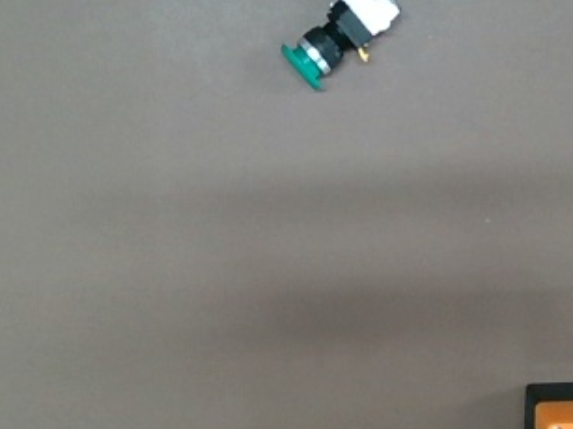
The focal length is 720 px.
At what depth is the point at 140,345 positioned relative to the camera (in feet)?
1.82

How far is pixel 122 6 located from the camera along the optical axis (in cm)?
50.3

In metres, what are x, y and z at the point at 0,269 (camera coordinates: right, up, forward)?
(-0.210, -0.041, 0.552)

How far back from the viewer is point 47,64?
51.7 cm

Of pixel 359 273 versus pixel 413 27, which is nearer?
pixel 413 27

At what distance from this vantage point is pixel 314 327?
0.54m

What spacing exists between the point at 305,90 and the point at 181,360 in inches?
8.79

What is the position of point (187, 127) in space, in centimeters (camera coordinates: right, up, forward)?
(-6.9, 6.1, 51.7)

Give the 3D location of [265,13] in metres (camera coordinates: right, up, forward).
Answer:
(-0.013, 0.137, 0.495)

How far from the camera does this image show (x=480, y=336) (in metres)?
0.53

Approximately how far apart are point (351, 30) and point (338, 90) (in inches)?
1.89

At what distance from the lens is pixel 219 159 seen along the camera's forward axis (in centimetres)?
52.0

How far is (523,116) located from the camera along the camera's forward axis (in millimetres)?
494

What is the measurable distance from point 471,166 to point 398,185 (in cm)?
5.3

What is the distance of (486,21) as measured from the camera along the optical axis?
1.583 feet

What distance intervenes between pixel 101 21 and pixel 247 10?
0.331ft

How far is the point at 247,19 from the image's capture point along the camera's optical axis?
0.50 metres

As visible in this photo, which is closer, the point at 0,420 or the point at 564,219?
the point at 564,219

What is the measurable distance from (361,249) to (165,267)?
14.4cm

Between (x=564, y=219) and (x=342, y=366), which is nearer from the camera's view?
(x=564, y=219)

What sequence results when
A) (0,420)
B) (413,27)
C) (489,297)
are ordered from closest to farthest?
(413,27), (489,297), (0,420)

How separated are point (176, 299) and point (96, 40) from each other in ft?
0.64

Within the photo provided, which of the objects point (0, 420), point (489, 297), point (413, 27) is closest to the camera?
point (413, 27)
